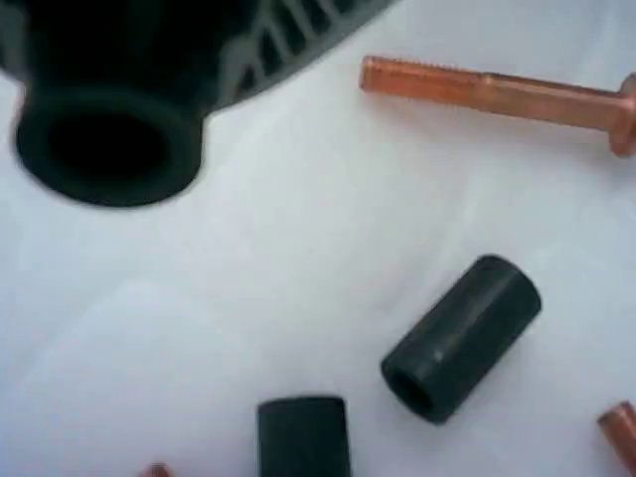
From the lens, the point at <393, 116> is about 20.8 cm away.
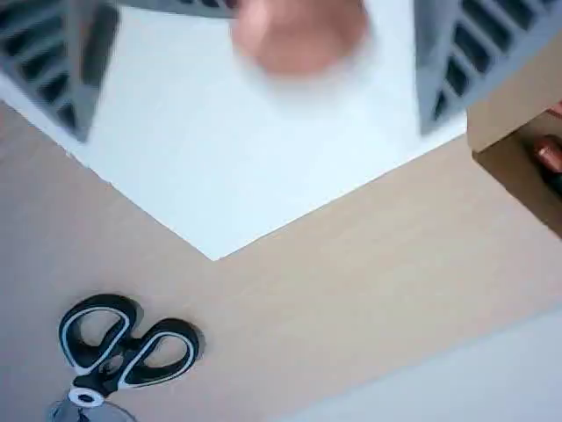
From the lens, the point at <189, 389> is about 28.2 cm away.
